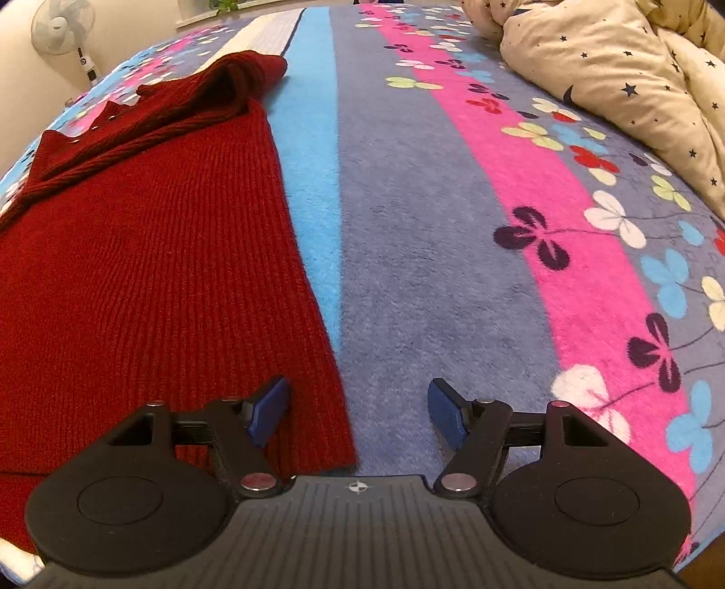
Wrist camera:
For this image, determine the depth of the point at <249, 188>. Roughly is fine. 24 cm
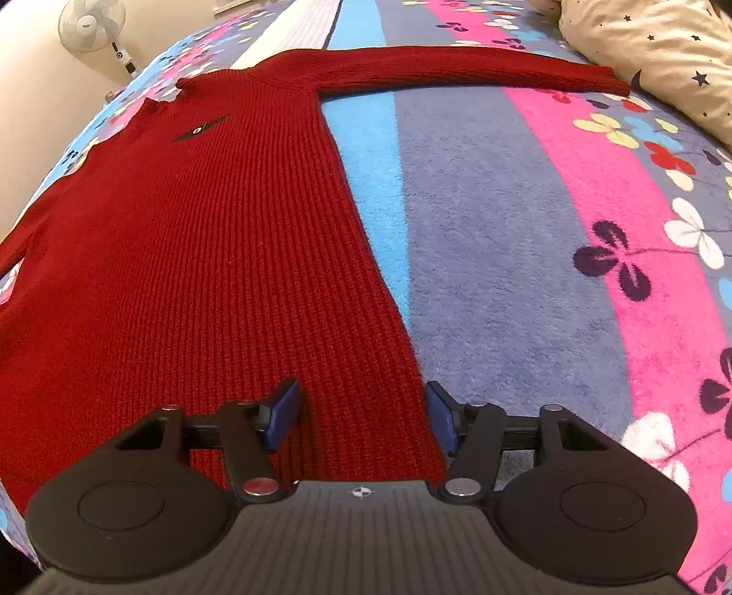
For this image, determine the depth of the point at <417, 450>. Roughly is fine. 13 cm
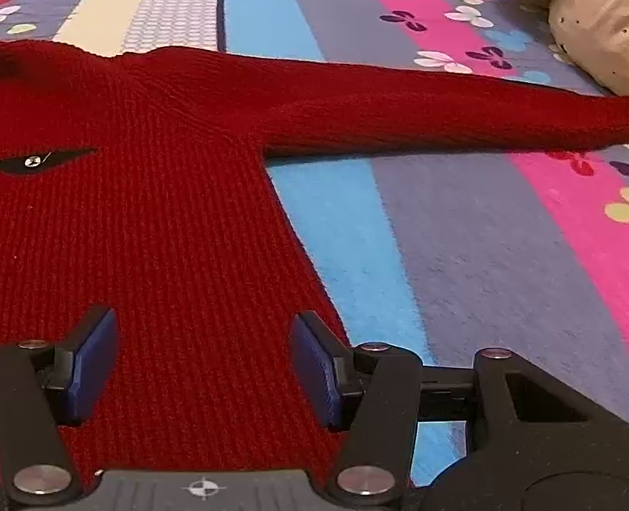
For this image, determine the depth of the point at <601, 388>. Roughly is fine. 26 cm
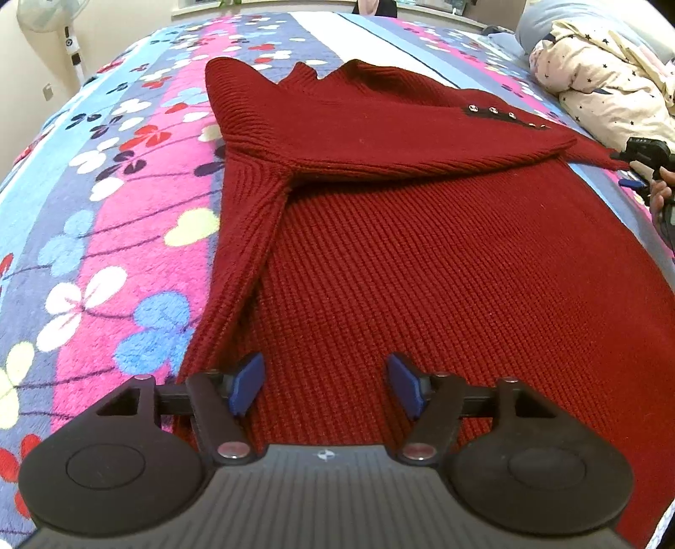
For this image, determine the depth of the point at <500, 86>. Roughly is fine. 56 cm
